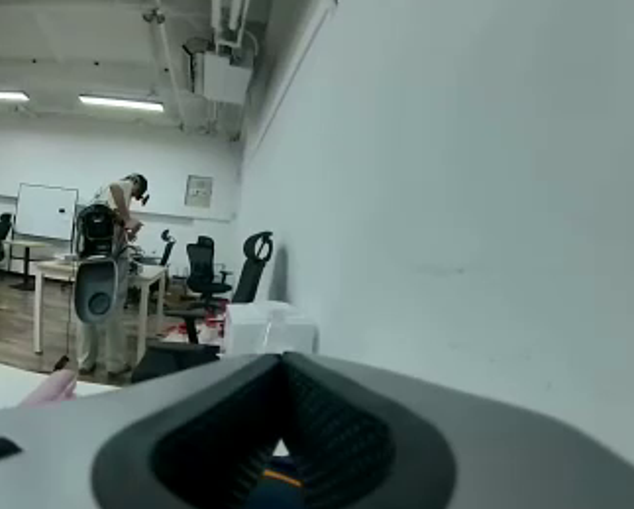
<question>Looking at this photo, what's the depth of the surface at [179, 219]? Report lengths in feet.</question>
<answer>Somewhere near 14.7 ft.</answer>
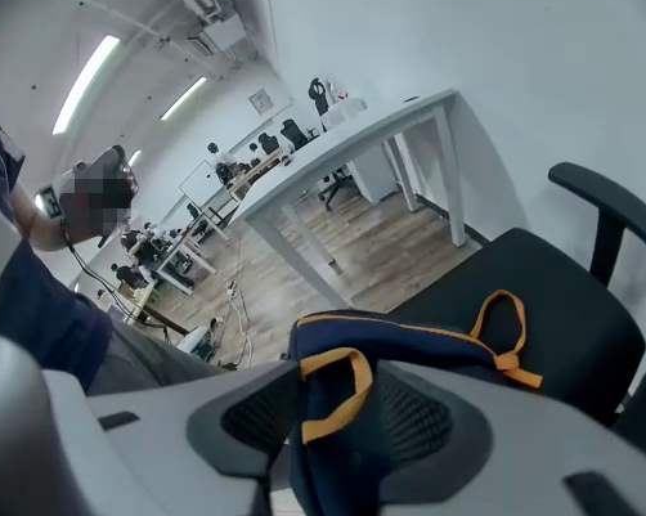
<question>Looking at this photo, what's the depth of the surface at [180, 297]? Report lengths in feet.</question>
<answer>Somewhere near 10.9 ft.</answer>
